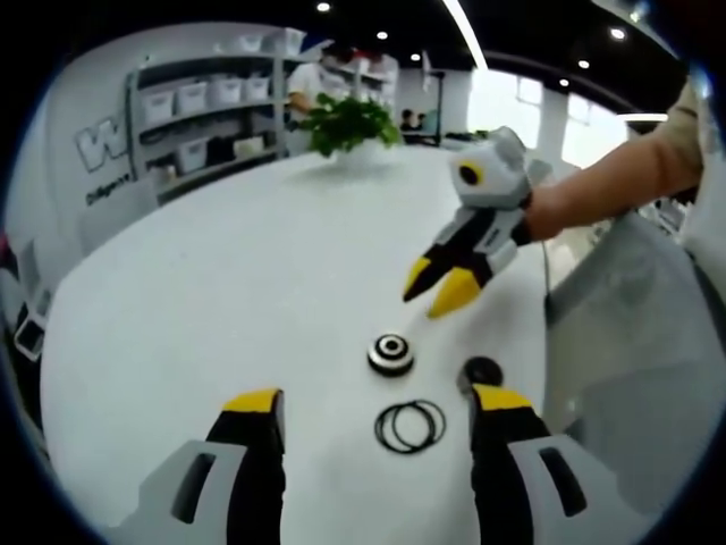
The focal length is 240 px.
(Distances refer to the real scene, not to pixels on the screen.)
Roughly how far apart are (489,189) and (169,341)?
394mm

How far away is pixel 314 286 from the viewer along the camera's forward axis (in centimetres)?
30.2

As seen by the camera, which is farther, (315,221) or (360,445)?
(315,221)

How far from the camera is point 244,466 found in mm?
49

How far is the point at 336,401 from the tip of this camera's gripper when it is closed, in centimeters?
8.7

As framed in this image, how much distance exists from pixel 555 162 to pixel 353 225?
17.000 ft

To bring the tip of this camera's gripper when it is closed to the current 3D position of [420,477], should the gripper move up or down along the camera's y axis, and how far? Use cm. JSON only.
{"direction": "down", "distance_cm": 8.7}

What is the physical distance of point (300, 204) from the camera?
0.539 metres

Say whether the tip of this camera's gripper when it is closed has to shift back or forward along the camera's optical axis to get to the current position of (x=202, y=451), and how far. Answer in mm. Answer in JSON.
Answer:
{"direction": "back", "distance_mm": 66}

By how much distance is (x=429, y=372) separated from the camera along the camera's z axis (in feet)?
0.677

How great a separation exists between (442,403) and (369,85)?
14.072ft

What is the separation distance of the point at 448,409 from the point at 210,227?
56.9cm

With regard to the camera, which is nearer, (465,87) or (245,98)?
(245,98)

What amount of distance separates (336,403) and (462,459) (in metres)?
0.114

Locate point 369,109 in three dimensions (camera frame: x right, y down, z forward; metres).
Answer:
(-0.007, -0.558, 0.655)

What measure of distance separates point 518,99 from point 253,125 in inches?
184.77

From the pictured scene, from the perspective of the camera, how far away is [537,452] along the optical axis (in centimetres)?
4.8

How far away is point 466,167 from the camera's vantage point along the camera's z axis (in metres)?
0.201

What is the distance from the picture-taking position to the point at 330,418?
0.558ft

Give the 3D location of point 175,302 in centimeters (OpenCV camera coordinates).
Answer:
(-28.5, 3.4, 26.4)

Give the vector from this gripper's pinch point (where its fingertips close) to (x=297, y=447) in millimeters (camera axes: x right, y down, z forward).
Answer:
(-60, 71, 31)

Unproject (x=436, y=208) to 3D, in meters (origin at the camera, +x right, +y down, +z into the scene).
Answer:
(0.151, -0.164, 0.531)

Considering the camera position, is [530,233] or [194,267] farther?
[194,267]

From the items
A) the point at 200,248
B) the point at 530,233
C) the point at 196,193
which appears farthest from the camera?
the point at 196,193

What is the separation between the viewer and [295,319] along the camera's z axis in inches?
10.06

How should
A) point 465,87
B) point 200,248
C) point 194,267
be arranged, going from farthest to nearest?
point 465,87 > point 200,248 > point 194,267

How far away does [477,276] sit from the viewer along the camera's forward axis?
0.186 meters
